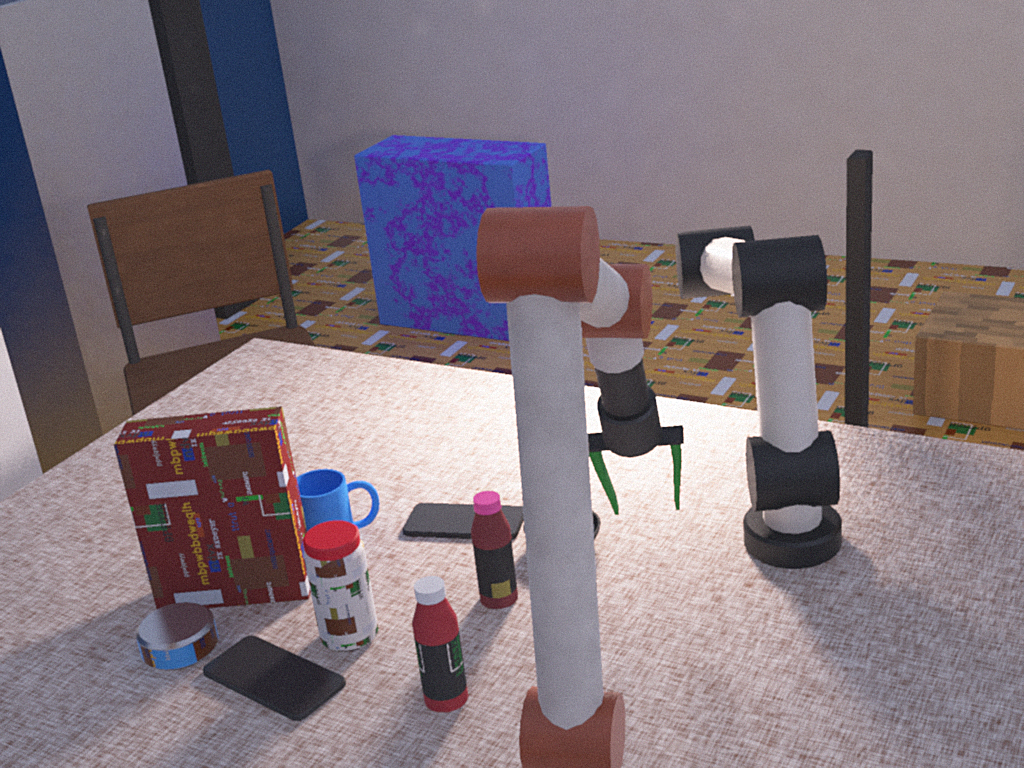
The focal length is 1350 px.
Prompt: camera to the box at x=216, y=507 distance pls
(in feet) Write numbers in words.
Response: five feet

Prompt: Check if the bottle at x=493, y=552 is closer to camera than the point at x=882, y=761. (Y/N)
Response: N

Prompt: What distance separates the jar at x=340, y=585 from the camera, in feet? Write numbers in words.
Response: five feet

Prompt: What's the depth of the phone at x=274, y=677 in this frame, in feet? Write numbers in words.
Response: five feet

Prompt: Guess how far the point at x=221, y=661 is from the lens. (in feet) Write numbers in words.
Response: five feet

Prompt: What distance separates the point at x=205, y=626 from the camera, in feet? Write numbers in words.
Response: five feet

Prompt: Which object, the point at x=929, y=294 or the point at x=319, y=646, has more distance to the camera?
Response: the point at x=929, y=294

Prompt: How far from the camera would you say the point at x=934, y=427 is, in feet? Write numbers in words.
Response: eleven feet

